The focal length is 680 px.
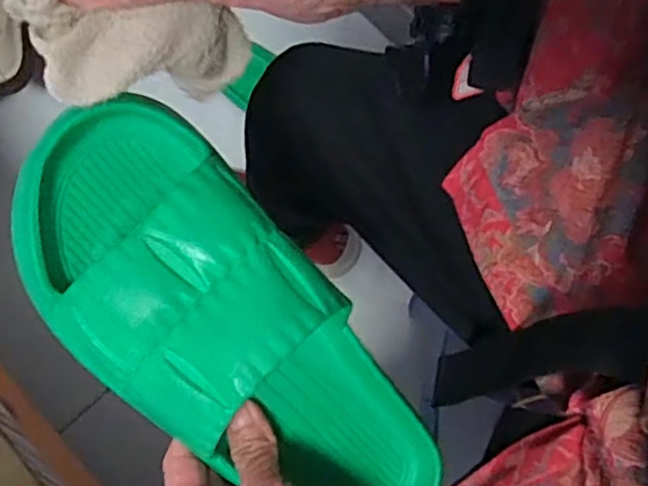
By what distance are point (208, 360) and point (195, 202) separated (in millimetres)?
65

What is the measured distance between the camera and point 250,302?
0.27m

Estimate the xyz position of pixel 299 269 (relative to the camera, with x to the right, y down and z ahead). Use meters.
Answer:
(-0.010, 0.011, 0.288)

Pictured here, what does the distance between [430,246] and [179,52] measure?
0.674ft

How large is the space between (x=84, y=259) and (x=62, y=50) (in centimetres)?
8.9

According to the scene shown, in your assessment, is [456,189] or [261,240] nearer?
[261,240]

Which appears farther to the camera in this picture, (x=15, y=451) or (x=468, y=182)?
(x=15, y=451)

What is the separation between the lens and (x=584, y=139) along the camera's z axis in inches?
14.27

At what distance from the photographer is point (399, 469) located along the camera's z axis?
35.4 cm

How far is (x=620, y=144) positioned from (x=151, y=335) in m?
0.25

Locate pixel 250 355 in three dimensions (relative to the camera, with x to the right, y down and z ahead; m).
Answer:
(-0.029, 0.045, 0.270)

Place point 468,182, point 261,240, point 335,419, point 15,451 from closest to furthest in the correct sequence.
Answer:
point 261,240
point 335,419
point 468,182
point 15,451

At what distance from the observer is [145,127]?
0.30 m

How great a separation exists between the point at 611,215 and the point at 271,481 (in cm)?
20.2

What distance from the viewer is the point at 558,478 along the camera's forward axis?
0.32m

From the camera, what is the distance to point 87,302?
277 millimetres

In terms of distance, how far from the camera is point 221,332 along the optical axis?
0.27 meters

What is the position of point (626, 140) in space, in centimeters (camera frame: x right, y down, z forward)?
(15.1, -5.1, 34.7)

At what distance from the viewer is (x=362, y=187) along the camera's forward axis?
0.44 metres

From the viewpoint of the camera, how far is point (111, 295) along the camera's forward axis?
0.28 m

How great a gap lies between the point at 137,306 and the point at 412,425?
6.19 inches

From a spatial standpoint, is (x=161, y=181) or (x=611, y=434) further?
(x=161, y=181)

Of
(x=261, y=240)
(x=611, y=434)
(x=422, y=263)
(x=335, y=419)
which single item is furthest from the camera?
(x=422, y=263)
